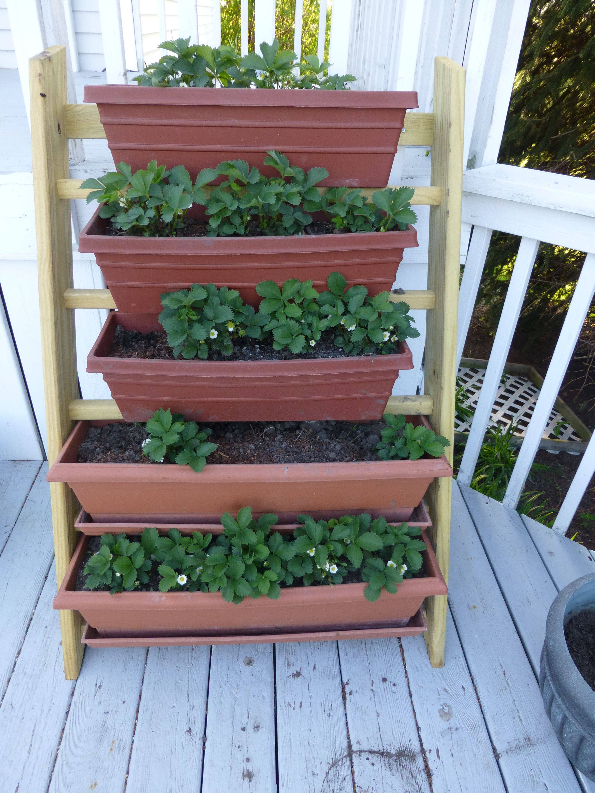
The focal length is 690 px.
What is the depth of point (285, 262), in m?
1.288
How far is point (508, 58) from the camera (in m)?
1.547
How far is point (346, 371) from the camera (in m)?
1.317
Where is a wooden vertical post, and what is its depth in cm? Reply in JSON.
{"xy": [53, 308], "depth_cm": 137.6}
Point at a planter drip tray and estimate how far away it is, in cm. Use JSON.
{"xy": [211, 526], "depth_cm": 145.2}
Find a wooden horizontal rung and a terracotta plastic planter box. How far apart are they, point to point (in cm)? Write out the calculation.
Wooden horizontal rung: at (420, 192), depth ~ 138.9 cm
Terracotta plastic planter box: at (240, 485), depth ~ 140.5 cm
Difference in the image plane ~ 69.4 cm
Depth difference = 140.5 - 138.9 = 1.6 cm
Distance = sqrt(difference in the image plane**2 + depth difference**2) = sqrt(69.4**2 + 1.6**2) = 69.4 cm
